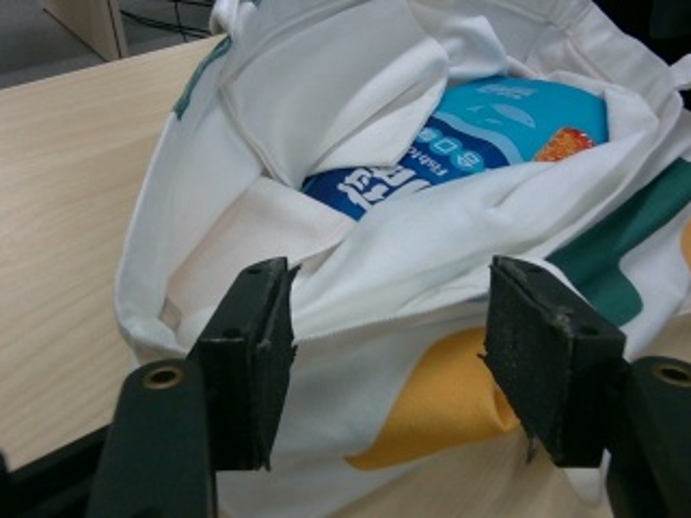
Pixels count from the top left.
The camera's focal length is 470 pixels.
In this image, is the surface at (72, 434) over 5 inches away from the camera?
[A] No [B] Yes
[B] Yes
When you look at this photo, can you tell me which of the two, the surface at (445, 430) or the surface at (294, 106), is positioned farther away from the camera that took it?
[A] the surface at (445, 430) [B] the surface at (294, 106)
[B] the surface at (294, 106)
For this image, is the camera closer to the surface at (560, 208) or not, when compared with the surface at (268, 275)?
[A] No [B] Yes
[A] No
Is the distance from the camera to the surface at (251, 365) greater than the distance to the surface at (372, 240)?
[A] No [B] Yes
[A] No
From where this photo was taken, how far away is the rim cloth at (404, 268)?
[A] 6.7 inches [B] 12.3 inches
[A] 6.7 inches
